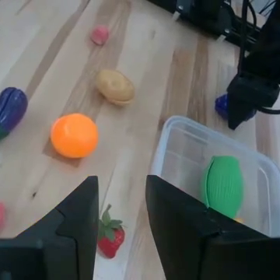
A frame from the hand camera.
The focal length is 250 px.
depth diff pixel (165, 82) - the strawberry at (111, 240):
185 mm.
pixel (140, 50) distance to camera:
446 mm.
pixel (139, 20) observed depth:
488 mm.
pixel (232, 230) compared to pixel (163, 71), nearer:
Pixel (232, 230).
